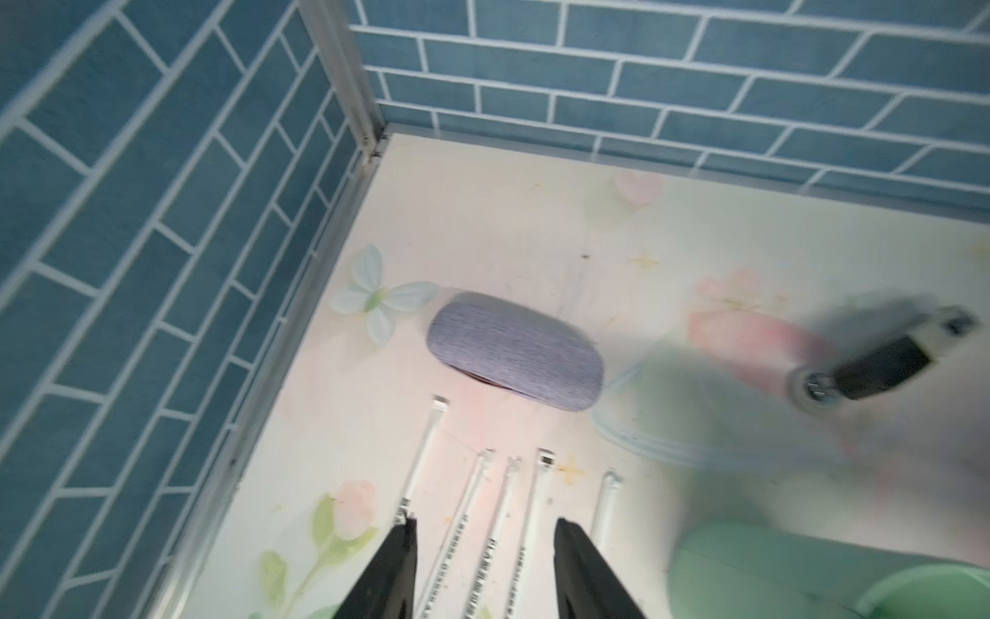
- Robot, is the grey fabric case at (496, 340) under 30 centimetres from your finger tips? Reply YES or NO.
= YES
